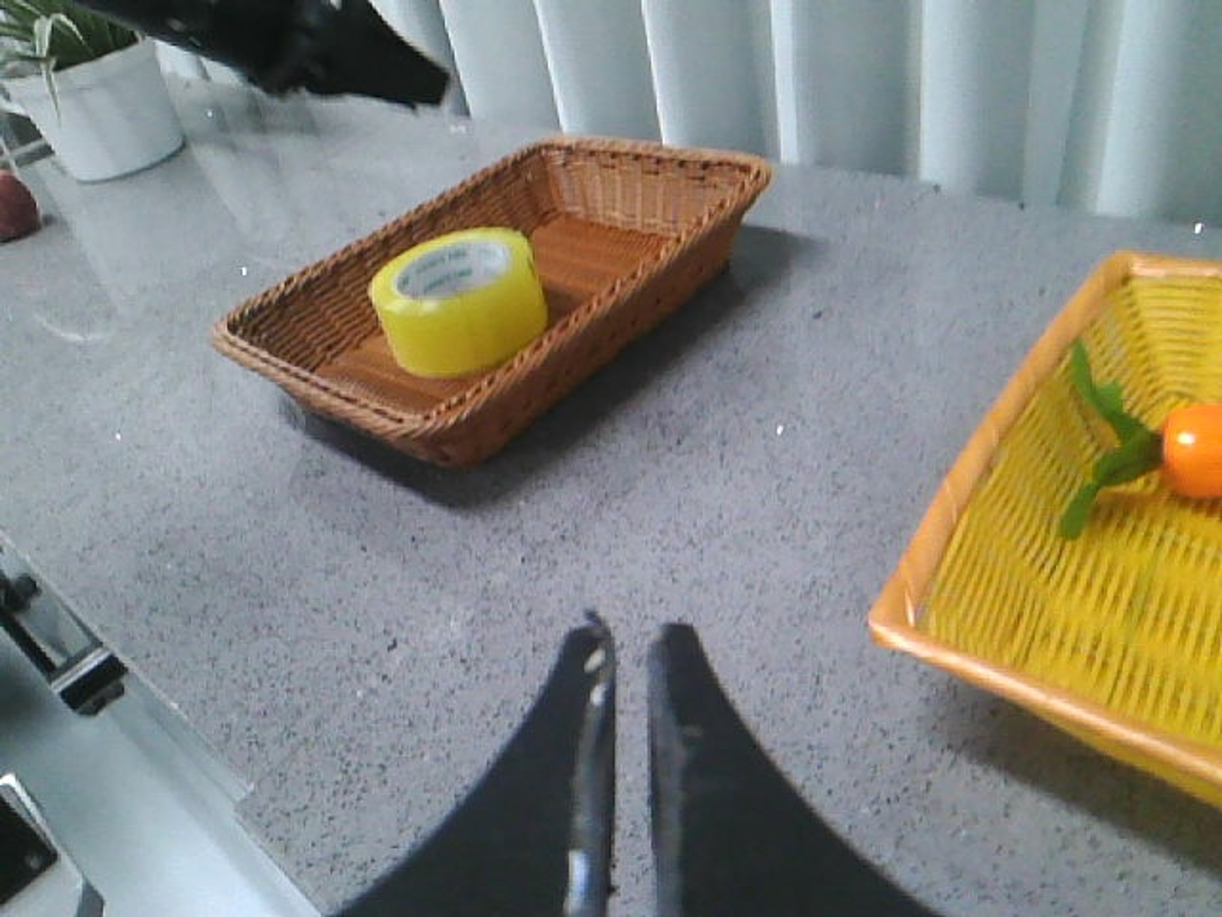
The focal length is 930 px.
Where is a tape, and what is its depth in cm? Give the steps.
Position in the image: (461, 304)
Opposite edges: (386, 332), (535, 275)
Size in the image = √((535 - 386)² + (332 - 275)²) = 160 px
Physical size ≈ 10.6 cm
Depth = focal length × physical size / size in the image = 930 × 10.6 / 160 = 61.6 cm
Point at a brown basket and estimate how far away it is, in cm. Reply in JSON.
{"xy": [631, 224], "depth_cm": 75.0}
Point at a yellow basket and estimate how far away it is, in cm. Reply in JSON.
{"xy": [1096, 629], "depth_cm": 37.9}
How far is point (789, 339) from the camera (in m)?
0.60
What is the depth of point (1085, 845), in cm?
32.3
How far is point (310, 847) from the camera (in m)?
0.38
